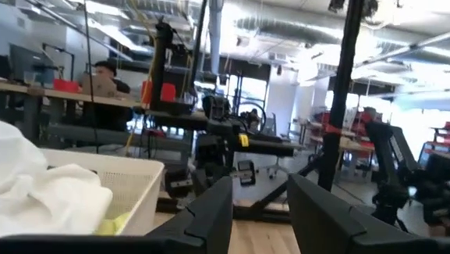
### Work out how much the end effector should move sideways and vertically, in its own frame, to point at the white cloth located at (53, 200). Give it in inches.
left by 8.2 inches, down by 3.6 inches

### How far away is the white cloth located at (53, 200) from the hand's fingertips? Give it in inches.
10.3 inches

